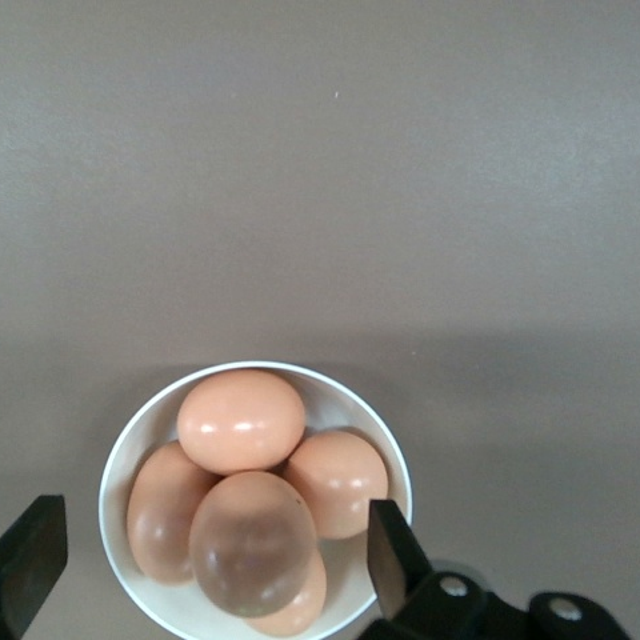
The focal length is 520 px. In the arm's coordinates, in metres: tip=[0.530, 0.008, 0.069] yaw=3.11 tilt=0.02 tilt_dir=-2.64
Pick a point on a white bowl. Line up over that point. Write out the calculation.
White bowl: at (182, 610)
Going straight down, the gripper lands at: (222, 490)
Offset right in the image ≈ -0.018 m
Offset up in the image ≈ -0.062 m
Image right, in the arm's axes = (cos(yaw), sin(yaw)) = (cos(3.11), sin(3.11)) = (-1.000, 0.032)
Image up, in the arm's axes = (-sin(yaw), cos(yaw)) = (-0.032, -1.000)
Move = offset right × image right + offset up × image up = -0.018 × (-1.000, 0.032) + (-0.062) × (-0.032, -1.000) = (0.020, 0.061) m
Goal = tip + move = (0.530, 0.008) + (0.020, 0.061) = (0.550, 0.069) m
Distance to move = √(0.020² + 0.061²) = 0.064 m
Lined up already (within 0.02 m)? 0.064 ≥ 0.02, so no
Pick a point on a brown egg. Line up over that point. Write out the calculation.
Brown egg: at (242, 419)
Going straight down, the gripper lands at: (222, 490)
Offset right in the image ≈ 0.007 m
Offset up in the image ≈ 0.021 m
Image right, in the arm's axes = (cos(yaw), sin(yaw)) = (cos(3.11), sin(3.11)) = (-1.000, 0.032)
Image up, in the arm's axes = (-sin(yaw), cos(yaw)) = (-0.032, -1.000)
Move = offset right × image right + offset up × image up = 0.007 × (-1.000, 0.032) + 0.021 × (-0.032, -1.000) = (-0.008, -0.021) m
Goal = tip + move = (0.530, 0.008) + (-0.008, -0.021) = (0.522, -0.013) m
Distance to move = √((-0.008)² + (-0.021)²) = 0.022 m
Lined up already (within 0.02 m)? 0.022 ≥ 0.02, so no
